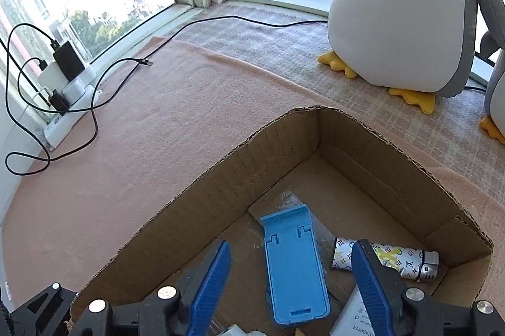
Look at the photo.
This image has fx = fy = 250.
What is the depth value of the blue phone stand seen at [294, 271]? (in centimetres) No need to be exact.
16 centimetres
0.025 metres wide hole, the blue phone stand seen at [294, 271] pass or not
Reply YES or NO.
NO
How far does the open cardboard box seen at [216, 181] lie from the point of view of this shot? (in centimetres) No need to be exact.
16 centimetres
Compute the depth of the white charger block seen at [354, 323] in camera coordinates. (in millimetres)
132 millimetres
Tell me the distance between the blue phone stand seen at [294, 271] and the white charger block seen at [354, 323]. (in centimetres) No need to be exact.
5 centimetres
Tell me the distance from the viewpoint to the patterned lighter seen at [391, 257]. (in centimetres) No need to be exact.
16 centimetres
